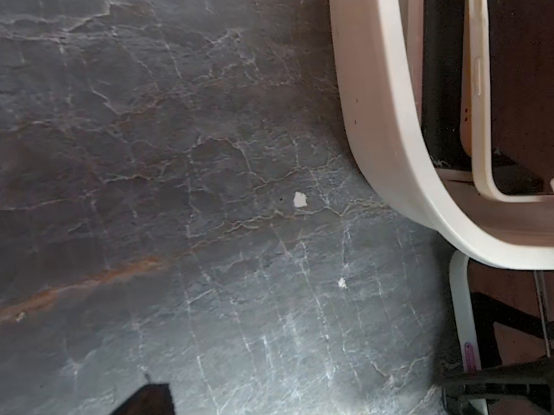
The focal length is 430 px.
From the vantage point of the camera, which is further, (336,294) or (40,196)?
(336,294)

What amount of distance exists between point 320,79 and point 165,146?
7.8 cm

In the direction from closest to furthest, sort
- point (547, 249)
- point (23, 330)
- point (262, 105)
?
1. point (547, 249)
2. point (23, 330)
3. point (262, 105)

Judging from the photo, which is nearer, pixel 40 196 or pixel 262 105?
pixel 40 196

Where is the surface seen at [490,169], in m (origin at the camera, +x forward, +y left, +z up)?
(0.184, -0.100, 0.016)

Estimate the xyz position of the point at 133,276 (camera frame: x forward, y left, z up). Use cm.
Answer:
(18.2, 5.1, -2.3)

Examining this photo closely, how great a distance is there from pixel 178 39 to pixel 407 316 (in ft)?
0.544

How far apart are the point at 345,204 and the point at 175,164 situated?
0.079 m

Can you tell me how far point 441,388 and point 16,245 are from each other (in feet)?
0.640

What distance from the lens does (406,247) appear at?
8.80 inches

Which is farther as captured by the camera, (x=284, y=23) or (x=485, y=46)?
(x=284, y=23)

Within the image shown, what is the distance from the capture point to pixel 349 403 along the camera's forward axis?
20.9 centimetres

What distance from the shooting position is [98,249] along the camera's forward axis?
0.587ft

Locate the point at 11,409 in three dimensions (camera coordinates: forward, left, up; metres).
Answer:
(0.170, 0.081, -0.060)

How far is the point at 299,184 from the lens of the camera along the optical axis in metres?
0.205

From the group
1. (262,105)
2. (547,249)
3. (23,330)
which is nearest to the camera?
(547,249)

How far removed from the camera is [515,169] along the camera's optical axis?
0.188 m

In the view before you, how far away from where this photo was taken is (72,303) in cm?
17.6

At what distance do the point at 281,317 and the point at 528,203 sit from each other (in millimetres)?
133

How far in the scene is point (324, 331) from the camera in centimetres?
20.7

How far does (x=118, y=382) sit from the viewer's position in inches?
7.07

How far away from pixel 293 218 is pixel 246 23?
0.087 metres

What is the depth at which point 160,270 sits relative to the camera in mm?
185
